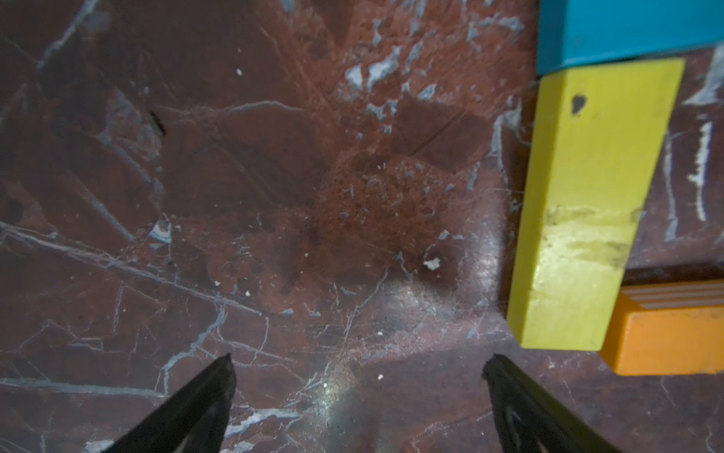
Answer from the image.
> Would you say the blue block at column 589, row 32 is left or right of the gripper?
right
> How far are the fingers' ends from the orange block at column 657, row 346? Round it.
11 centimetres
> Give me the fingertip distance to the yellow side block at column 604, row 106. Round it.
11 centimetres
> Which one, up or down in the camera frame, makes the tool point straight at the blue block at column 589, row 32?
up
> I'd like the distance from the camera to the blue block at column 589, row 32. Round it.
7 centimetres
